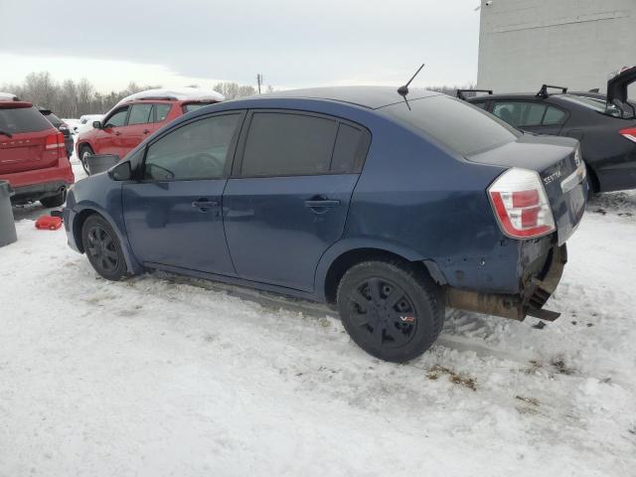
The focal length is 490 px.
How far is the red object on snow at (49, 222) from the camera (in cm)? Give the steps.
Edges: (35, 222), (62, 223)
Physical span: about 36.7 cm
Span in pixels = sqrt((62 - 35)^2 + (223 - 222)^2) = 27 px
Distance from the camera = focal length * physical span / span in pixels = 490 * 36.7 / 27 = 666.0 cm
